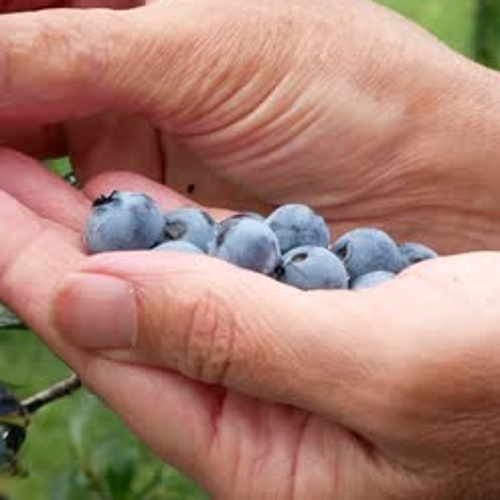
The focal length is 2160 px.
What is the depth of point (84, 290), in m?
0.393
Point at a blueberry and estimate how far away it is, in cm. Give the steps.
Pixel: (124, 223)
Endpoints: (86, 229), (162, 217)
Apparent size = √((162 - 86)² + (229 - 217)²) = 77 px
Actual size ≈ 1.5 cm
Distance from the camera = focal length · actual size / apparent size = 2160 · 1.5 / 77 = 42.1 cm
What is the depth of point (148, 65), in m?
0.447
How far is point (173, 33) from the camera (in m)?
0.449
